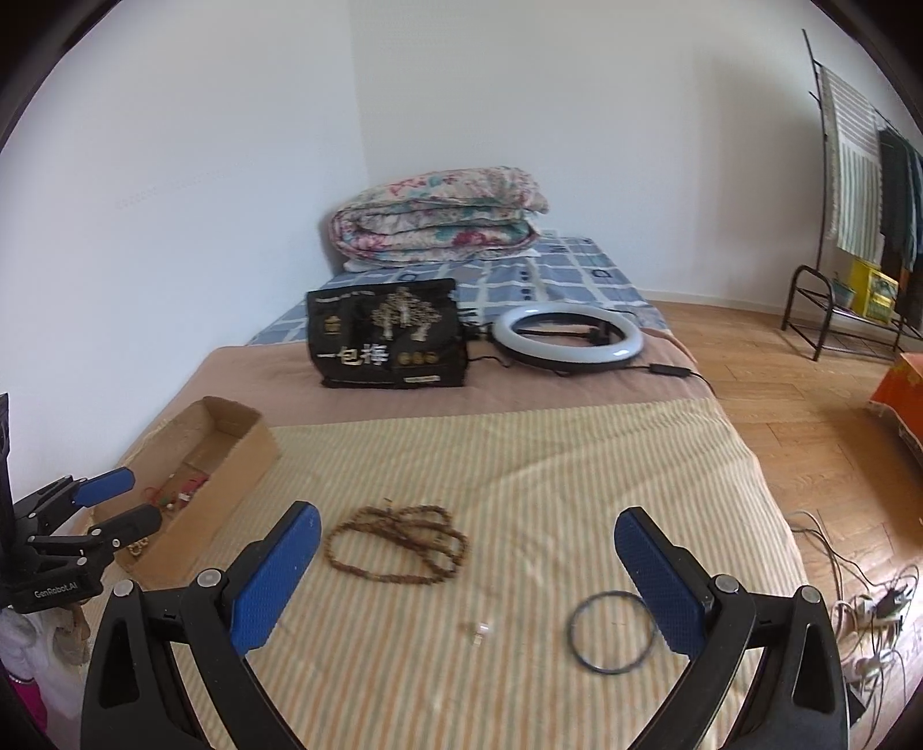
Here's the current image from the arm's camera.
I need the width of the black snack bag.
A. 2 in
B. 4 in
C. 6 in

C

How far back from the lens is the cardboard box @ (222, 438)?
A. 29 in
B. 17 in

B

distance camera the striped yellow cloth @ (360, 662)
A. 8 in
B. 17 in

A

